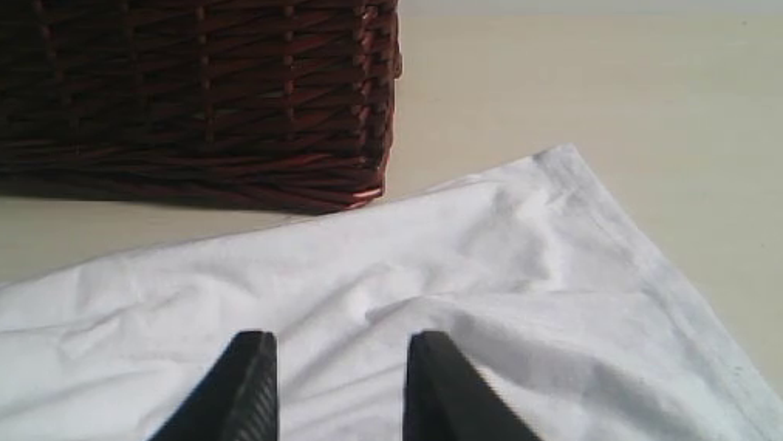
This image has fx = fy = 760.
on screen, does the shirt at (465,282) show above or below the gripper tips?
Above.
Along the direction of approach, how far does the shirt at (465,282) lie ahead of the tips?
Roughly 24.1 centimetres.
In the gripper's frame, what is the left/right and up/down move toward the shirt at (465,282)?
6.8 centimetres right; 11.4 centimetres down.
